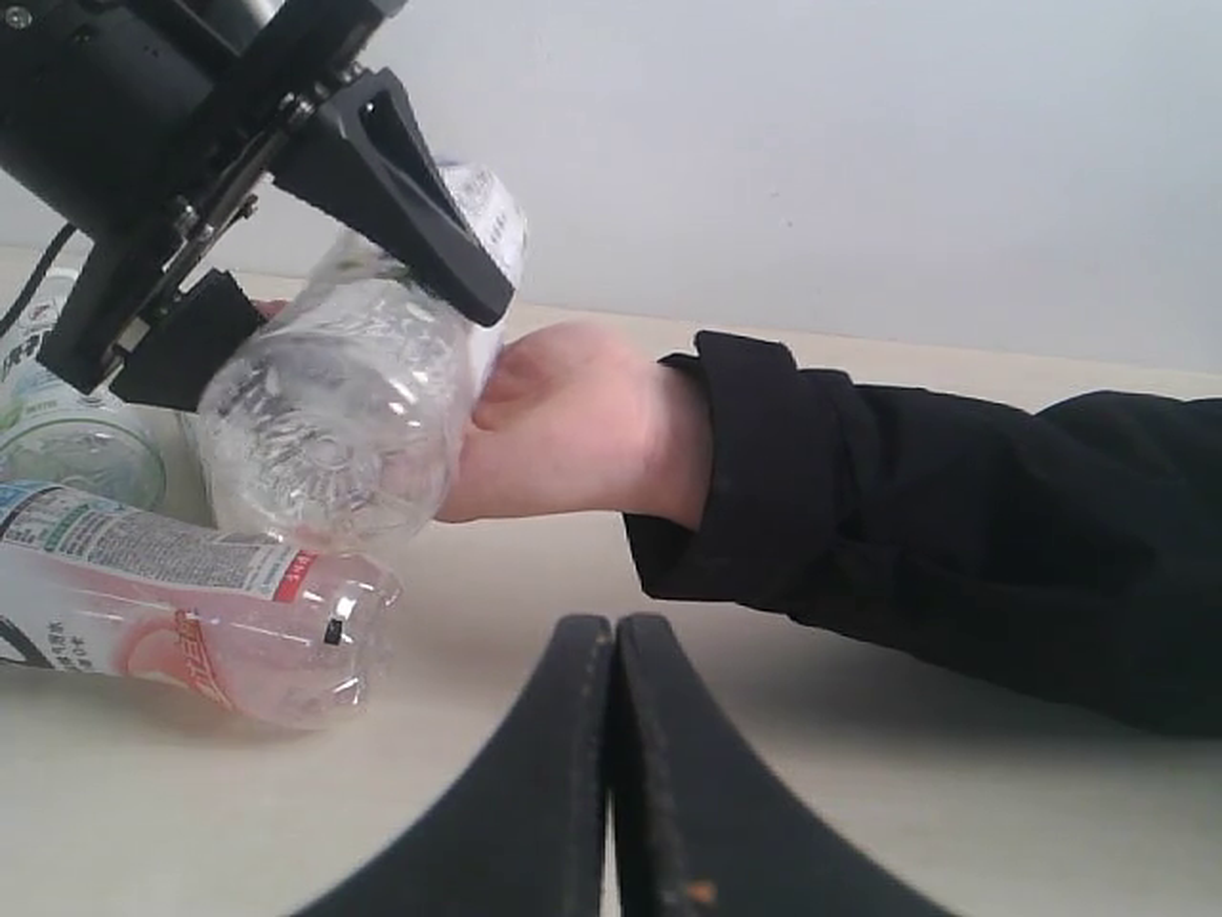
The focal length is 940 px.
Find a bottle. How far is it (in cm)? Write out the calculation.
Position in the image: (260, 625)
Edge pixels: (168, 682), (203, 530)
Size in pixels = √((203 − 168)² + (682 − 530)²) = 156 px
Actual size ≈ 4.8 cm
Depth = focal length × actual size ÷ size in pixels = 940 × 4.8 ÷ 156 = 28.9 cm
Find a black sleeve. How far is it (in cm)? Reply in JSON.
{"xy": [1028, 553], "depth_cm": 30.3}
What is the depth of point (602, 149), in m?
0.60
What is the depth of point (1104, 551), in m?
0.29
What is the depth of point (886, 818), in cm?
32.4
